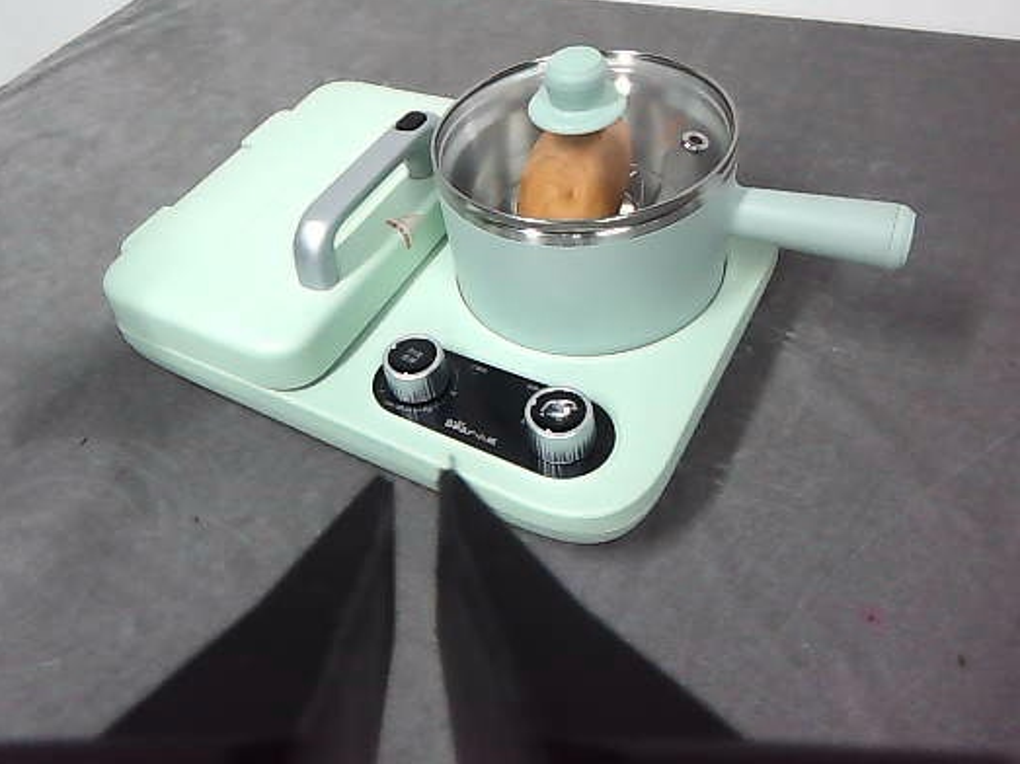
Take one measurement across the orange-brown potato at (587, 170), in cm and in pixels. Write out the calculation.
True span ≈ 5.5 cm
Edge pixels: (525, 170), (628, 170)
Span in the image = 628 - 525 = 103 px
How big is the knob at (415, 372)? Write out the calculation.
True span ≈ 3.5 cm
Edge pixels: (409, 338), (422, 403)
Span in the image = √((422 - 409)² + (403 - 338)²) = 66 px
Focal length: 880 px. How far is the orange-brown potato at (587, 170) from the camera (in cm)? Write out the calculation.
Distance = focal length × true span / span in the image = 880 × 5.5 / 103 = 47.0 cm
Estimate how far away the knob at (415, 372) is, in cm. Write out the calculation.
Distance = focal length × true span / span in the image = 880 × 3.5 / 66 = 46.7 cm
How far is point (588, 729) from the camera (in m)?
0.07
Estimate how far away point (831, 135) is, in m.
0.65
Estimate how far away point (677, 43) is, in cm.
77.9
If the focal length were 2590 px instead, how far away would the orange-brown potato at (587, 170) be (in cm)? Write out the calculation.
Distance = focal length × true span / span in the image = 2590 × 5.5 / 103 = 138.3 cm
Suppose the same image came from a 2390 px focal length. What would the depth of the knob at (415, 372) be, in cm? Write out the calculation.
Distance = focal length × true span / span in the image = 2390 × 3.5 / 66 = 126.7 cm
